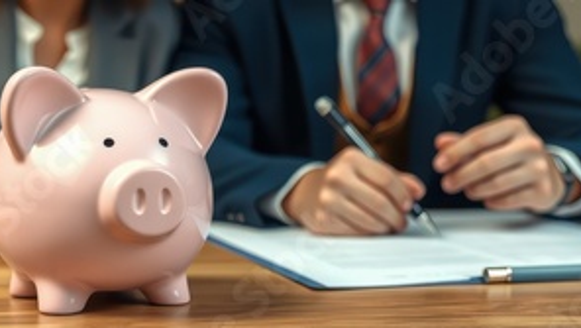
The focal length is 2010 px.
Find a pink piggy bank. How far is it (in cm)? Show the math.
Pixel: (103, 185)
Edges: (10, 281), (214, 73)
Span in the image = √((214 − 10)² + (281 − 73)²) = 291 px
Physical span ≈ 20.0 cm
Distance from the camera = focal length × physical span / span in the image = 2010 × 20.0 / 291 = 138.1 cm
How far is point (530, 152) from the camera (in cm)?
196.6
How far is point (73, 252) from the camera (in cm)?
137.4
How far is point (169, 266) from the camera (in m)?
1.40
